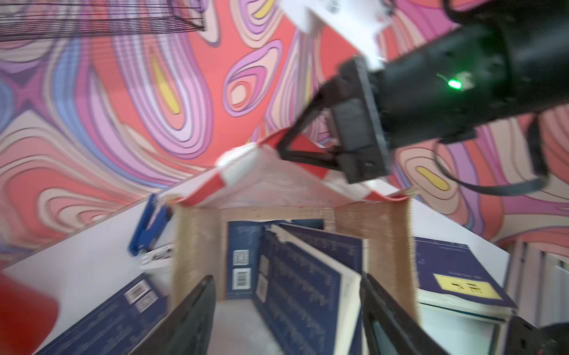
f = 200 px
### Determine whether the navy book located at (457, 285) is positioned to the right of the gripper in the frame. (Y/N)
Y

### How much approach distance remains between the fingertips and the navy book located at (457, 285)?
0.168 m

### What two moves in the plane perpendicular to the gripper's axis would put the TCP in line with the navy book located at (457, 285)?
0.304 m to the right and 0.235 m down

